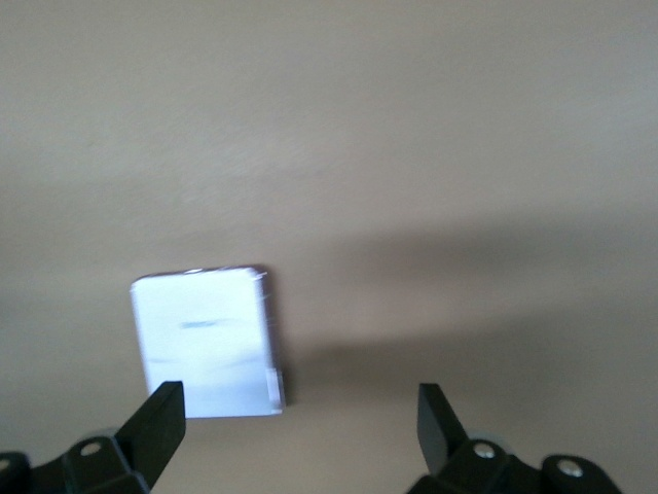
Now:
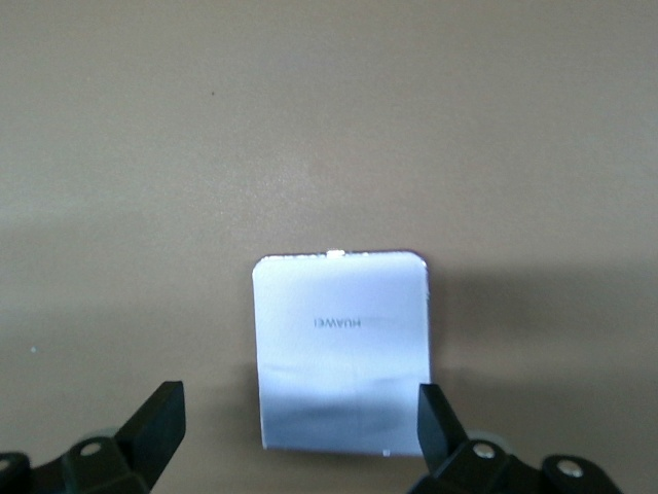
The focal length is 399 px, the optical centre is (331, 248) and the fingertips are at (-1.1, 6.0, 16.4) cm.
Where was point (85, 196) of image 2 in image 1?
out of view
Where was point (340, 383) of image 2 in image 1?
[203, 368]
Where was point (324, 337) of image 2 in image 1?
[188, 335]
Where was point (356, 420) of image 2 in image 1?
[221, 394]
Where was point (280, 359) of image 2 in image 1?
[158, 354]
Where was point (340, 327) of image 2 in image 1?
[198, 328]
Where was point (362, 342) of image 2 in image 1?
[215, 337]
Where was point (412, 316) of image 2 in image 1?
[250, 316]
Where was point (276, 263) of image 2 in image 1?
[147, 283]
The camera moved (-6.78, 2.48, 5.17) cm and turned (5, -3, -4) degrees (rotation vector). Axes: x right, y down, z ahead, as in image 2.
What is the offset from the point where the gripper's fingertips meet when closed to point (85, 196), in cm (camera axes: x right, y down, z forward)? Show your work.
Same point in image 1: out of view, so can't triangulate
Estimated depth: about 19.9 cm
Right of the camera = (x - centre x) * depth / focal length = (85 - 331) * 19.9 / 399 = -12.3 cm
Down from the camera = (y - centre y) * depth / focal length = (196 - 248) * 19.9 / 399 = -2.6 cm
Offset = (right, down, depth) - fingertips = (-12.3, -2.6, 19.9) - (-1.1, 6.0, 16.4) = (-11.2, -8.6, 3.5) cm
If I closed now, would that point be between the fingertips? no
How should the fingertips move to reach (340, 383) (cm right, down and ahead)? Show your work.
Same point in image 1: (203, 368)
Lens distortion: small
With the camera's turn undone = (203, 368) rotated by (-5, 3, 4) degrees = (213, 396)
Parallax in x = 213 - 340 = -127 px
Pixels from centre = 213 - 331 = -118 px
Depth = (focal length * move right - pixels from centre * move ahead) / parallax = (399 * (-6.78) - (-118) * 5.17) / (-127) = (-2705.22 - (-610.06)) / (-127) = -2095.16 / (-127) = 16.5 cm
Right of the camera = (x - centre x) * depth / focal length = (340 - 331) * 16.5 / 399 = 0.4 cm
Down from the camera = (y - centre y) * depth / focal length = (383 - 248) * 16.5 / 399 = 5.6 cm
Offset = (right, down, depth) - fingertips = (0.4, 5.6, 16.5) - (-1.1, 6.0, 16.4) = (1.5, -0.4, 0.1) cm
If I closed now, would that point be between the fingertips? yes
